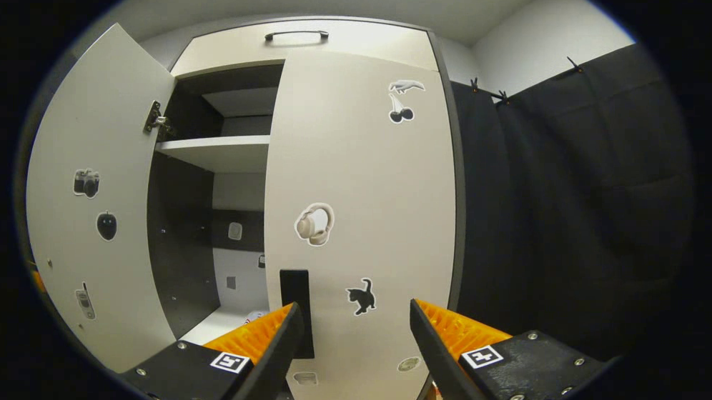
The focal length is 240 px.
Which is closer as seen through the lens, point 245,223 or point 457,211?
point 457,211

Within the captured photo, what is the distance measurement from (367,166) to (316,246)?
133 millimetres

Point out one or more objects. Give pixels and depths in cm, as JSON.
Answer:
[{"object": "shelf", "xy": [214, 152], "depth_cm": 34.3}]

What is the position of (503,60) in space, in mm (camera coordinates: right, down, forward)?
(1185, -1251, 1181)

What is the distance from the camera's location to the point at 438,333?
96 millimetres

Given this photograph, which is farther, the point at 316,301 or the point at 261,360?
the point at 316,301

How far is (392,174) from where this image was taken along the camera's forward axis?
11.65 inches

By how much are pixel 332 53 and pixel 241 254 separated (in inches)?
22.09

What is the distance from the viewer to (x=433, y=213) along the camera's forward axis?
0.30 metres

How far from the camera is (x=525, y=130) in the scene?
2.669 ft

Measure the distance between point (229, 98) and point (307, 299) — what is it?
51.2 cm

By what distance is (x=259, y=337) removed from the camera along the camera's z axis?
94 mm

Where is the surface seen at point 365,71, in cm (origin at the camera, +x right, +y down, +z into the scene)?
(1.6, -23.2, 30.8)

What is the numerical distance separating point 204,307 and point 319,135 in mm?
553

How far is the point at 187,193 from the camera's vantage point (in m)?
0.41

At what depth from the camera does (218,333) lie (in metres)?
0.37

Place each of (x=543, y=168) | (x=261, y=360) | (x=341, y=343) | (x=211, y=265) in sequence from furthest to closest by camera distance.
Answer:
(x=543, y=168)
(x=211, y=265)
(x=341, y=343)
(x=261, y=360)

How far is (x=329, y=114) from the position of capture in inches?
11.49
